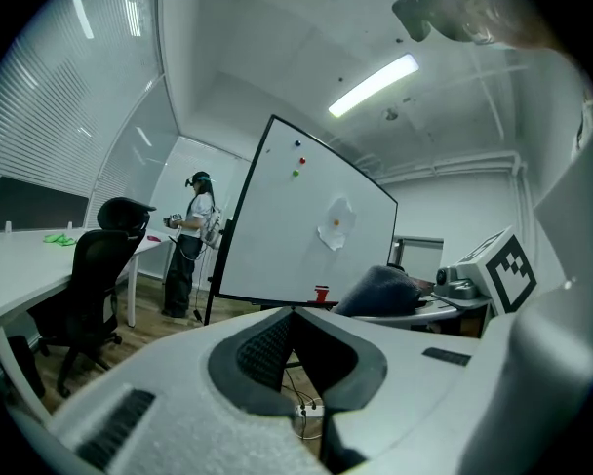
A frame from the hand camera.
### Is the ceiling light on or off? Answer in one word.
On

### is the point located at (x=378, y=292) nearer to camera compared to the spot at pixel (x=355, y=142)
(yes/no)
Yes

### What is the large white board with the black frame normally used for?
Writing and displaying notes

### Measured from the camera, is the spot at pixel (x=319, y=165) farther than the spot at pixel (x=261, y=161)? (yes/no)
Yes

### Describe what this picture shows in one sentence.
A wide-angle view past a dark gripper shows an office-like room with a whiteboard on a stand, white desks, a black chair and a person standing in the background wearing a device on their head.

